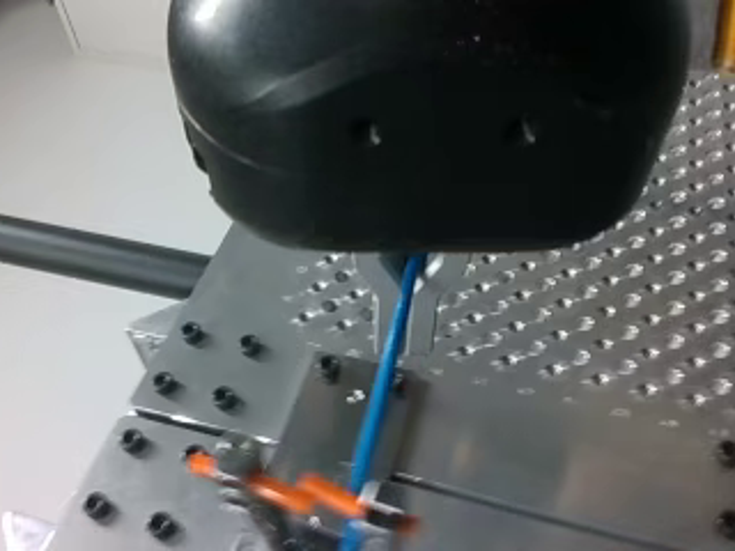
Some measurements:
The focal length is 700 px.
Query: hey which is further back, the spot at pixel (396, 474) or the spot at pixel (184, 187)
A. the spot at pixel (396, 474)
B. the spot at pixel (184, 187)
Result: B
Query: Estimate the distance between the camera and the spot at pixel (196, 340).
A. 71.4 cm
B. 33.4 cm
Result: B
Query: which is nearer, the spot at pixel (377, 453) or the spot at pixel (17, 432)
A. the spot at pixel (17, 432)
B. the spot at pixel (377, 453)
Result: B
Query: What's the distance from my viewpoint to the spot at pixel (609, 506)?
A. 27.7 cm
B. 113.2 cm
C. 229.1 cm
D. 56.0 cm
Result: A
Query: Along the viewing direction, how far away is the spot at pixel (161, 288)?
A. 71.4 cm
B. 40.9 cm
Result: B
Query: how far between the spot at pixel (609, 506) and the spot at pixel (17, 432)
A. 338.8 cm
B. 192.3 cm
C. 109.2 cm
Result: C
